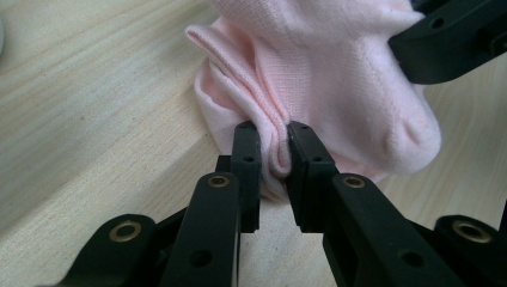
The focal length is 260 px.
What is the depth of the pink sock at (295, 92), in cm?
8.5
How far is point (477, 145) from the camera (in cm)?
17.4
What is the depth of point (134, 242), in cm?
4.7
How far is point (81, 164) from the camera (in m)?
0.093
